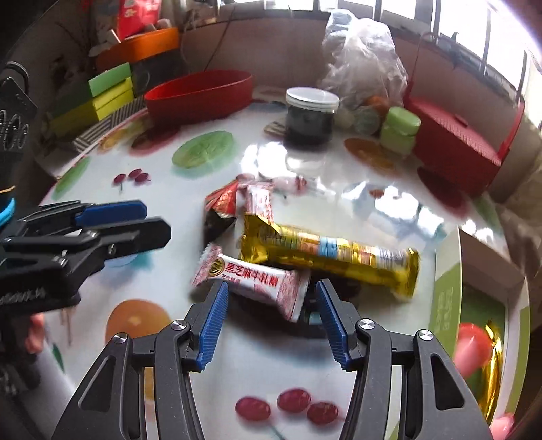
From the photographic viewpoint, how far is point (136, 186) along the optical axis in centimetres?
20.3

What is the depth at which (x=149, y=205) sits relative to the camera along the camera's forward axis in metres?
0.18

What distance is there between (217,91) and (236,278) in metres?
0.29

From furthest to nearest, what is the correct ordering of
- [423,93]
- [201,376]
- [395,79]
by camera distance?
1. [423,93]
2. [395,79]
3. [201,376]

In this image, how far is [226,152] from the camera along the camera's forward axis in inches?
9.29

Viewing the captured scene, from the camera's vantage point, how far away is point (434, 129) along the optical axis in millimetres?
204

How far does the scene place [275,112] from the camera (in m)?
0.32

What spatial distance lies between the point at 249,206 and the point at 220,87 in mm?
234

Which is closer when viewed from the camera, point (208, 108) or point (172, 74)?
point (208, 108)

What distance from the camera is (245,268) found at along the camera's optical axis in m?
0.12

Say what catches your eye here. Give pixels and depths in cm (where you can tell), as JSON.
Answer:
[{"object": "white-and-red candy", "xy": [254, 281], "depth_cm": 12.0}, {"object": "long gold bar", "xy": [328, 254], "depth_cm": 12.6}, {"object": "red jelly cup", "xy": [470, 342]}, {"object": "green box", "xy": [446, 294]}]

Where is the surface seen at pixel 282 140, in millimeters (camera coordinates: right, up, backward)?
(15, 117, -253)

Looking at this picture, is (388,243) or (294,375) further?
(388,243)

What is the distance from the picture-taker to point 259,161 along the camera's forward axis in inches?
8.74

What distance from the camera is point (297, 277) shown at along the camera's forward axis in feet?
0.42

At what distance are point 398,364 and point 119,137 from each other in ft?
1.57

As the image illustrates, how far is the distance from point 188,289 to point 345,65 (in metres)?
0.35

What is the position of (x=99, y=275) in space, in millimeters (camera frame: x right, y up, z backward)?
(-152, -40, -137)
